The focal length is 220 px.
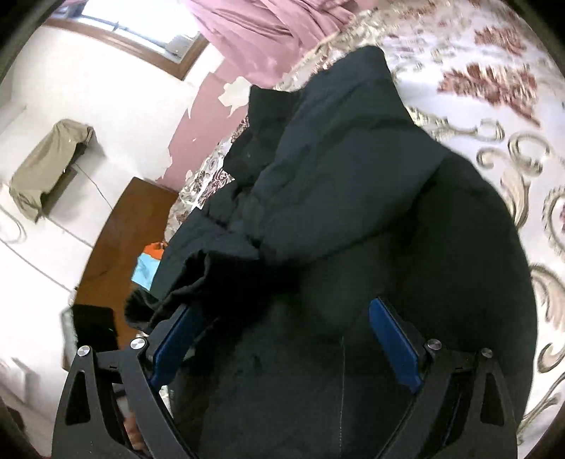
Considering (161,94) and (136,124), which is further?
(136,124)

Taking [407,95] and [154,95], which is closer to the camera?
[407,95]

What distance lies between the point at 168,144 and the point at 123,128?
1.343 ft

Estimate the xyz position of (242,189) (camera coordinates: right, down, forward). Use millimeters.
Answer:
(-82, -97, 430)

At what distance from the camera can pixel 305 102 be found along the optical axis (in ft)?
0.769

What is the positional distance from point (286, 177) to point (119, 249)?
1.349 meters

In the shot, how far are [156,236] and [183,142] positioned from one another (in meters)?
0.653

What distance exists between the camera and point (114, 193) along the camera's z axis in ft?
4.016

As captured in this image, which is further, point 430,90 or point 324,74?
point 324,74

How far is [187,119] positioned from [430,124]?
135.5 cm

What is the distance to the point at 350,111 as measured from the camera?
16.8cm

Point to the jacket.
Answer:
[353, 211]

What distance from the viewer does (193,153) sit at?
131.7 centimetres

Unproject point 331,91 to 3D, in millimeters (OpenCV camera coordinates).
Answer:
(54, -163, 199)

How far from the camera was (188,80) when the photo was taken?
0.886 metres

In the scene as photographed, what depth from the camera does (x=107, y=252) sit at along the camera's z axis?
1.025m

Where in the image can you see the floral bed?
(494,88)

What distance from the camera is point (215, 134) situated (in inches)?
47.06

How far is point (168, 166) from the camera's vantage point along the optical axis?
139.2 cm
